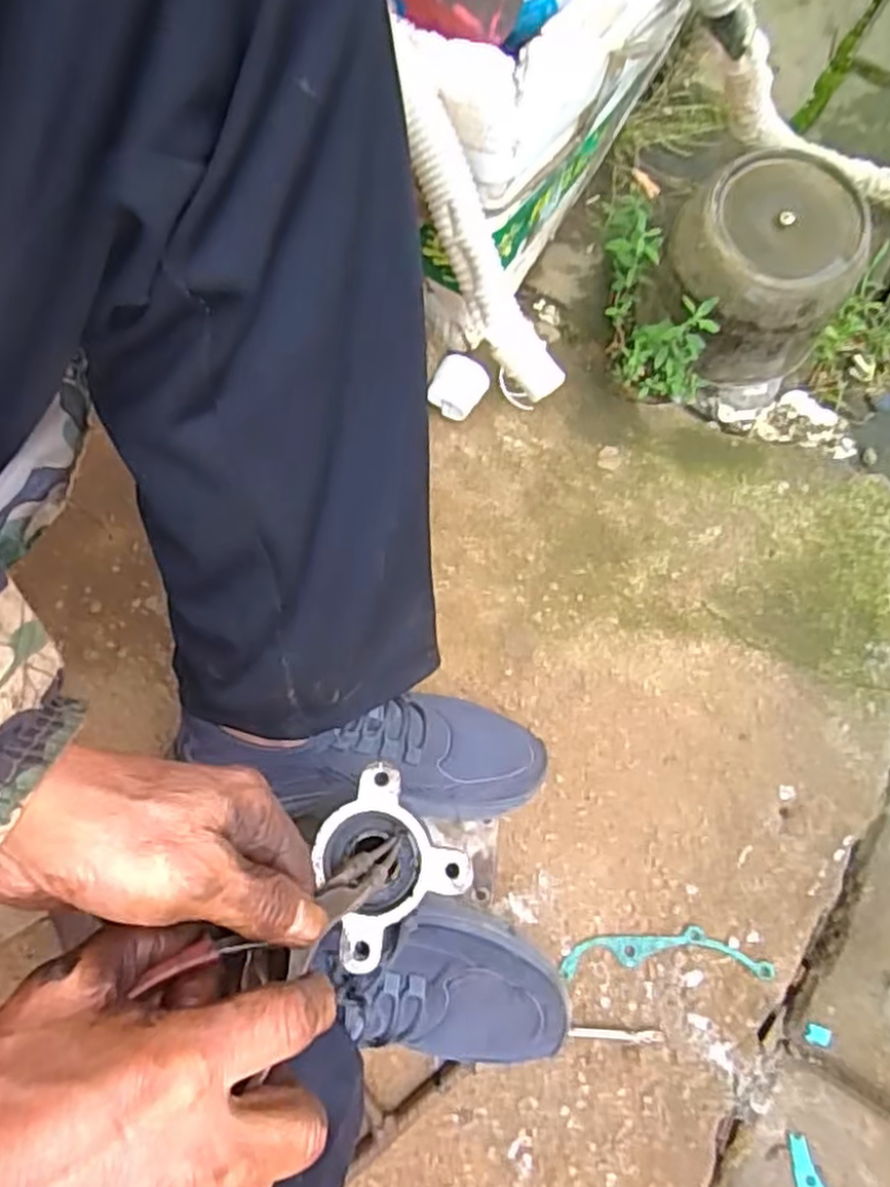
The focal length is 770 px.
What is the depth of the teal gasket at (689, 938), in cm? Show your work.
Opposite edges: (559, 964), (775, 966)
Physical size ≈ 15.4 cm
Size in the image = √((775 − 559)² + (966 − 964)²) = 216 px
Distance from the camera = focal length × physical size ÷ size in the image = 770 × 15.4 ÷ 216 = 54.9 cm
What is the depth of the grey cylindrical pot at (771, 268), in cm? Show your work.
Opposite edges: (766, 150), (766, 384)
Physical size ≈ 18.9 cm
Size in the image = 384 − 150 = 234 px
Distance from the camera = focal length × physical size ÷ size in the image = 770 × 18.9 ÷ 234 = 62.2 cm
